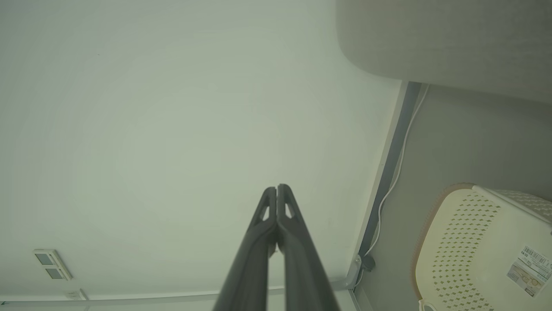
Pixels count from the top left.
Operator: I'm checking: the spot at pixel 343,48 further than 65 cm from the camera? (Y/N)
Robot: N
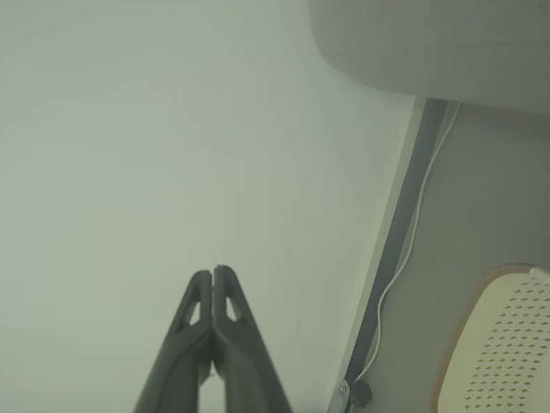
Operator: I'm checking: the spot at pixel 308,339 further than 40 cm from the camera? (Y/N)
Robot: Y
